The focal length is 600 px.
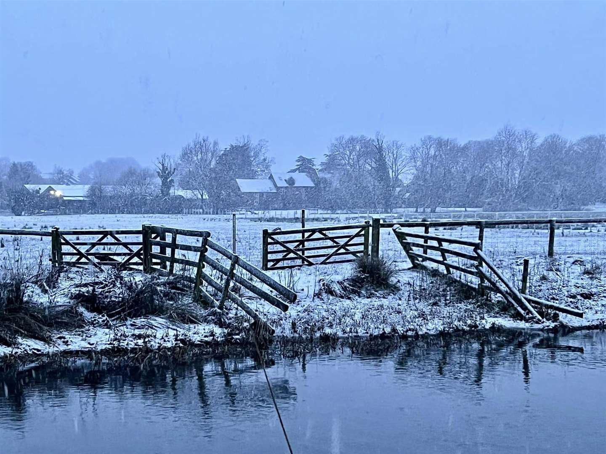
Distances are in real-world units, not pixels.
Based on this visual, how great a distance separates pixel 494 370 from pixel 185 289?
6.93m

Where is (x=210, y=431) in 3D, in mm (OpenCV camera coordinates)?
(-1063, 2346, 6930)

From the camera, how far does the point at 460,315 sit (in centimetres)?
1330

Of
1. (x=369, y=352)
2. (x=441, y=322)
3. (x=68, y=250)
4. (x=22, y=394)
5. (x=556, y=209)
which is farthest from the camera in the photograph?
(x=556, y=209)

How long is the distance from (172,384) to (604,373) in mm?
6627

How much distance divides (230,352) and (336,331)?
2.41 metres

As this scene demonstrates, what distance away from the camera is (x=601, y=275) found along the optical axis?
54.9 ft

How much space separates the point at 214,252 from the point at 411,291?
1061 centimetres

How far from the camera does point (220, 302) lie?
12281 millimetres

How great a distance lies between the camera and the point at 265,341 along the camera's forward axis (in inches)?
448

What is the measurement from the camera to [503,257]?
1941cm

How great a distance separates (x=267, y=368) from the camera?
9672mm

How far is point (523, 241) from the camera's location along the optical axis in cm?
2695

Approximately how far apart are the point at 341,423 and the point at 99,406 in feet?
10.3

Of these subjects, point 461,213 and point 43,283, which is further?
point 461,213

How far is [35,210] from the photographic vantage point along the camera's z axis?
71250mm

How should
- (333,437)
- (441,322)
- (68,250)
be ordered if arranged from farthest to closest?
1. (68,250)
2. (441,322)
3. (333,437)

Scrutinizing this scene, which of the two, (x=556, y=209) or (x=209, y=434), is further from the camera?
(x=556, y=209)

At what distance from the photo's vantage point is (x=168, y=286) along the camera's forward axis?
13.3m

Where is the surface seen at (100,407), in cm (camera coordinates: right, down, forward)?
(-260, 233, 778)

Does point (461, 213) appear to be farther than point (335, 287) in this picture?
Yes

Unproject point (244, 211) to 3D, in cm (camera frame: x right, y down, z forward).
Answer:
(-761, -199, 7844)

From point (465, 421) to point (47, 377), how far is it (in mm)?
6073
